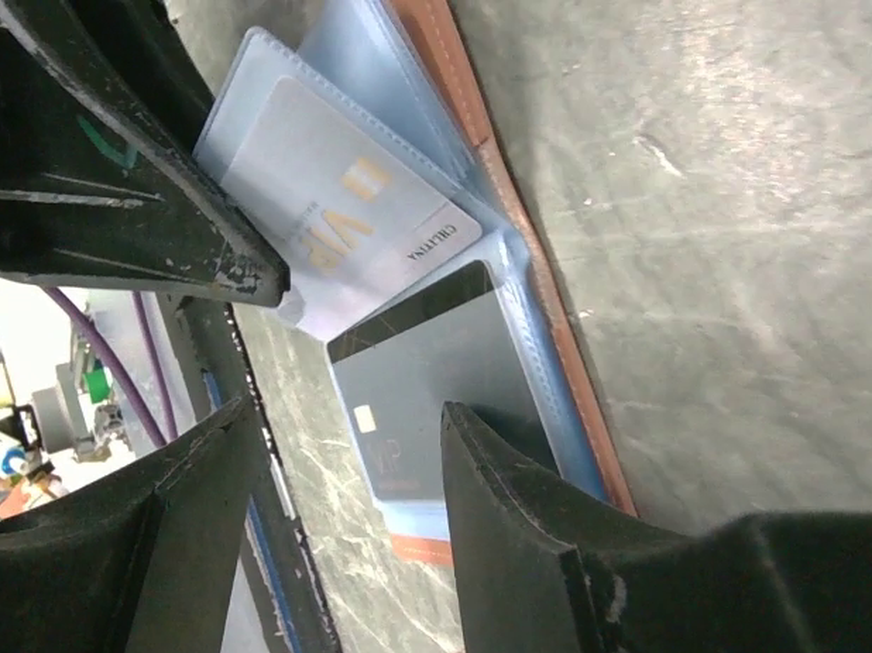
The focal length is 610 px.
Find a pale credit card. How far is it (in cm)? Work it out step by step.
Pixel: (364, 229)
Edges: (236, 155), (403, 289)
Span in the image = sqrt((403 - 236)**2 + (289 - 155)**2) = 214 px
True span ~ 5.2 cm
Depth = focal length * true span / span in the image = 610 * 5.2 / 214 = 14.8 cm
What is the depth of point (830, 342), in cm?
8.9
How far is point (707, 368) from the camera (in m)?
0.11
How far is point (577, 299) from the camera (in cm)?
12.7
